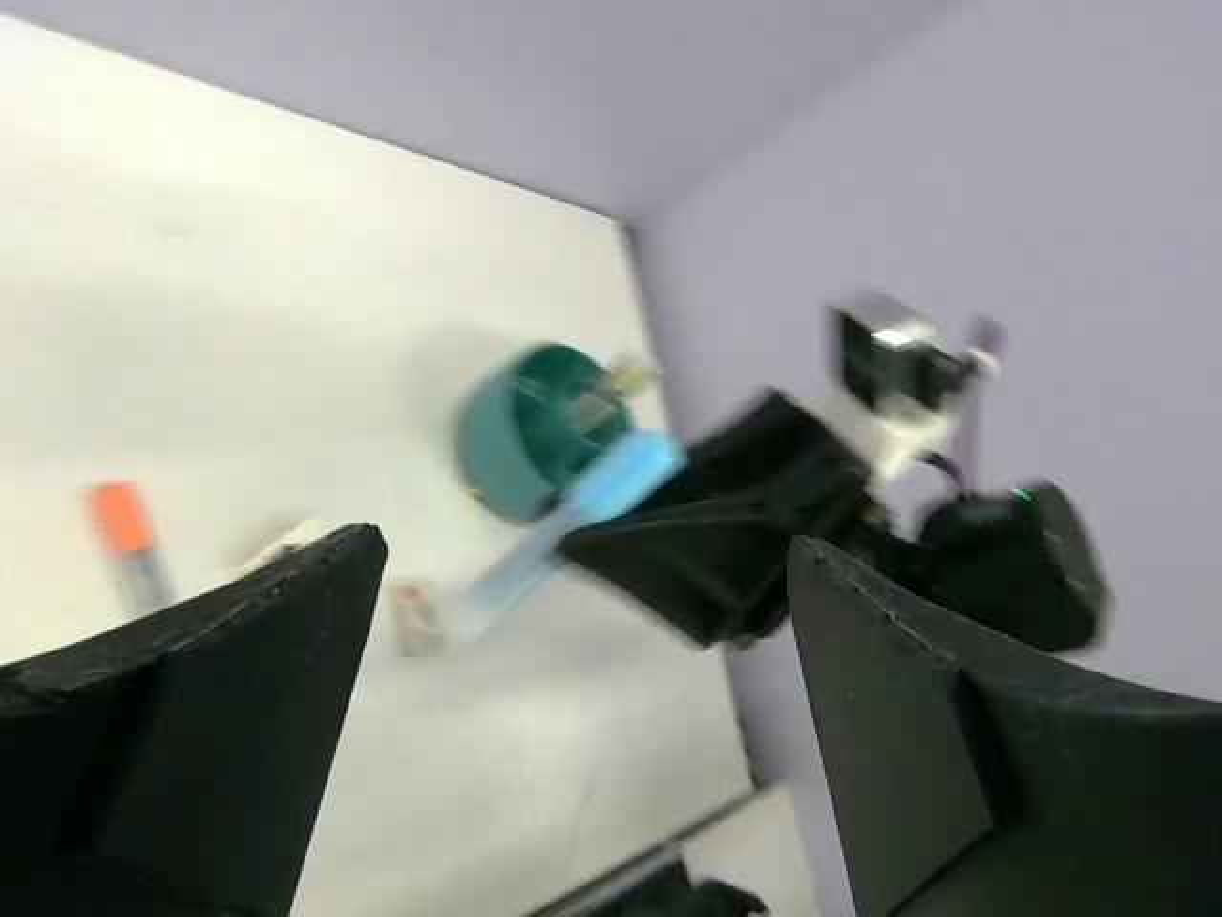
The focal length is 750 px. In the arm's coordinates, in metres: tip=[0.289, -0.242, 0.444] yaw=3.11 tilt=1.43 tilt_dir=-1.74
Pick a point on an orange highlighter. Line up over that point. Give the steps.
Orange highlighter: pixel (121, 516)
Going straight down, the gripper lands at: (65, 741)
Offset right in the image: about -0.014 m (as if seen from straight overhead; perspective puts the point's pixel right of the landing spot)
Offset up in the image: about 0.129 m
Image right, in the arm's axes = (cos(yaw), sin(yaw)) = (cos(3.11), sin(3.11)) = (-1.000, 0.032)
Image up, in the arm's axes = (-sin(yaw), cos(yaw)) = (-0.032, -1.000)
Move = offset right * image right + offset up * image up = -0.014 * (-1.000, 0.032) + 0.129 * (-0.032, -1.000) = (0.010, -0.129) m
Goal = tip + move = (0.289, -0.242) + (0.010, -0.129) = (0.299, -0.371) m
Length of the move = sqrt(0.010^2 + (-0.129)^2) = 0.129 m
Lined up to begin with (within 0.02 m)? 0.129 >= 0.02, so no
